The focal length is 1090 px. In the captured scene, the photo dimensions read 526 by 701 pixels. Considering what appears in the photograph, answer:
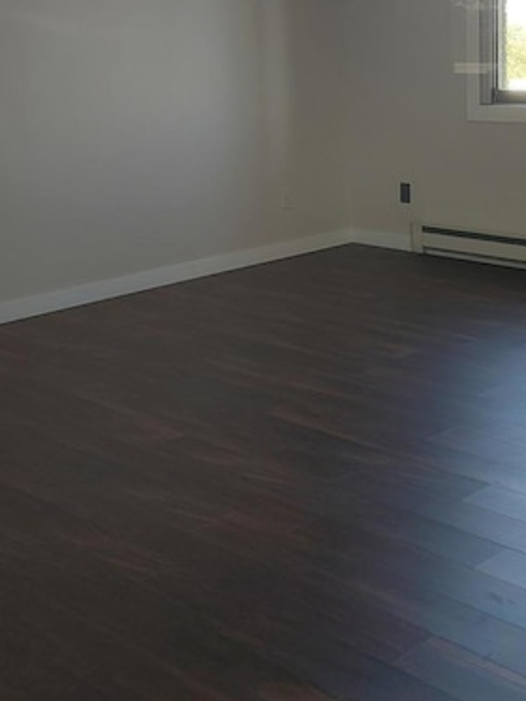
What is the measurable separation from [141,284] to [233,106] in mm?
1052

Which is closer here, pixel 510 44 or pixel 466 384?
pixel 466 384

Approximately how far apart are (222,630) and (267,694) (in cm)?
25

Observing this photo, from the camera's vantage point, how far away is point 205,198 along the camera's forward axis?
18.0 ft

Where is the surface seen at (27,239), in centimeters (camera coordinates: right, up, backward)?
(-103, 49, -484)

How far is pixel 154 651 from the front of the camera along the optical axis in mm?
2297

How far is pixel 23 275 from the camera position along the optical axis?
4.86 metres

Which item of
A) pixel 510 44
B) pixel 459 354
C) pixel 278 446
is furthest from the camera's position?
pixel 510 44

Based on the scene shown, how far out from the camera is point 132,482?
10.2 feet

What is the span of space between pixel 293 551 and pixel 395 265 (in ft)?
10.4

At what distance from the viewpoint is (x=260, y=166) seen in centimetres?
573

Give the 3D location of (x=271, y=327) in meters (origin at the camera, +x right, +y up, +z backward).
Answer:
(0.04, 0.10, -4.57)

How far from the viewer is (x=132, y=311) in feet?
16.2

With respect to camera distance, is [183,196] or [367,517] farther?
[183,196]

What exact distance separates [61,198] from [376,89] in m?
1.99

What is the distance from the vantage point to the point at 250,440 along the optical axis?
336 cm

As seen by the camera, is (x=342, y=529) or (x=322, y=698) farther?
(x=342, y=529)

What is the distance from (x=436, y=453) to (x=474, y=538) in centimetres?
53

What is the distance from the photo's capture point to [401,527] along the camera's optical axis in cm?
276

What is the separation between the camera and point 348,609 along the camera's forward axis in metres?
2.40

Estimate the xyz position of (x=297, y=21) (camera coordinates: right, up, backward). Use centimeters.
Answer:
(19, 177, -575)

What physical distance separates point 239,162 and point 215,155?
175 mm

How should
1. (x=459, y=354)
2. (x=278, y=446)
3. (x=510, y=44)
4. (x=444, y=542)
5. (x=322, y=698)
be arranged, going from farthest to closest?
(x=510, y=44)
(x=459, y=354)
(x=278, y=446)
(x=444, y=542)
(x=322, y=698)
